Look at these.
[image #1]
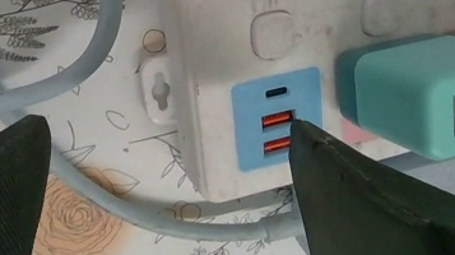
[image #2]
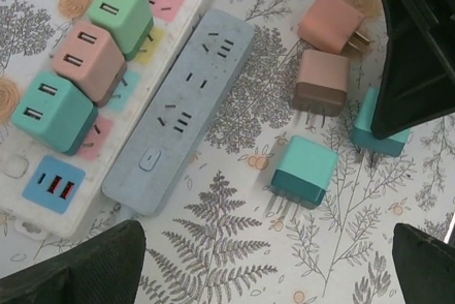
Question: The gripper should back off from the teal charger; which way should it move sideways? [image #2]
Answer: Left.

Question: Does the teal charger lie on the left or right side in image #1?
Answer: Right.

